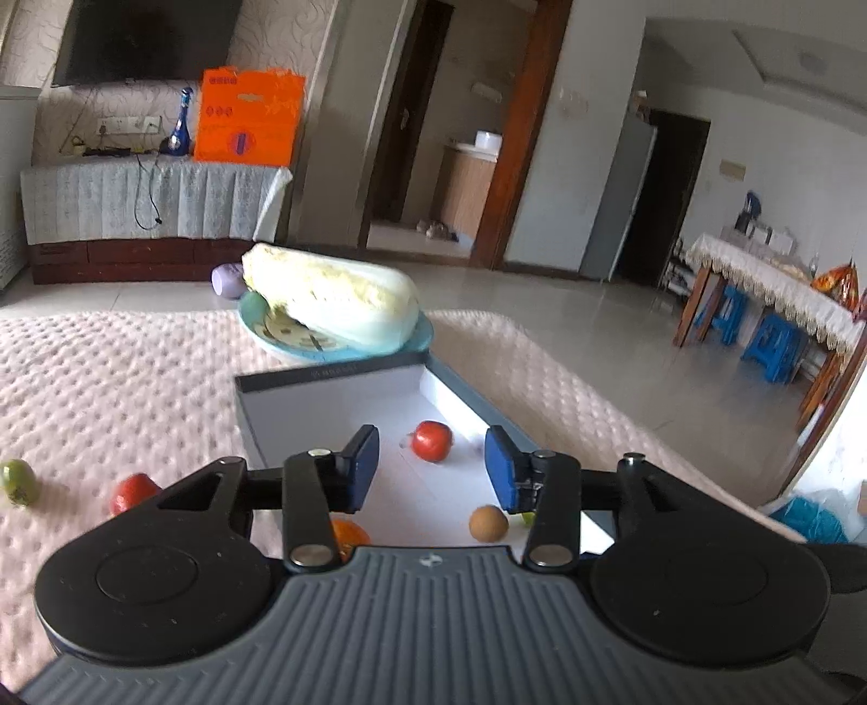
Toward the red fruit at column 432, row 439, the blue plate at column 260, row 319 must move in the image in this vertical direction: down.
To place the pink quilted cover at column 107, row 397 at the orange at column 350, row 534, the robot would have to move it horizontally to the right in the image.
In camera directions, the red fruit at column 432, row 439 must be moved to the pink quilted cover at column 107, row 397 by 10.5 inches to the left, 1.0 inches up and 1.5 inches back.
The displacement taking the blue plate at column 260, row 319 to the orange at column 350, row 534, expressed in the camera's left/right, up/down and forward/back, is 5.5 inches to the right, 4.8 inches down and 8.4 inches back.
